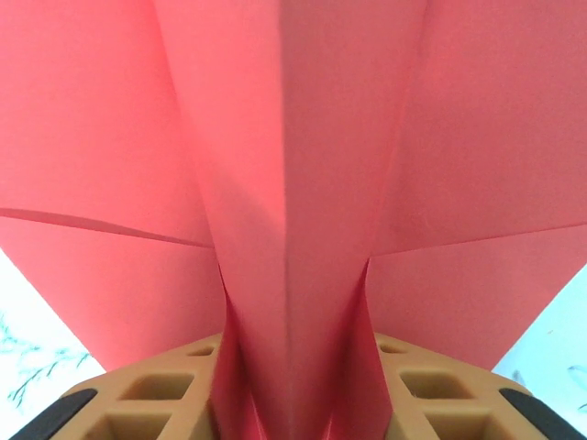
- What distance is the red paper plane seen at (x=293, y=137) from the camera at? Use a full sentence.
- The red paper plane seen at (x=293, y=137) sits 5.6 centimetres from the camera.
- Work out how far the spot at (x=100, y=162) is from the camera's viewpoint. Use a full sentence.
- Along the camera's viewing axis, the spot at (x=100, y=162) is 7.4 centimetres out.
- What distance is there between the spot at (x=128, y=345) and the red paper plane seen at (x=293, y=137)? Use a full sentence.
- The estimated distance from the red paper plane seen at (x=293, y=137) to the spot at (x=128, y=345) is 6.5 centimetres.
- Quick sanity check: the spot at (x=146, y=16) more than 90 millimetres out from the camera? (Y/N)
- N.
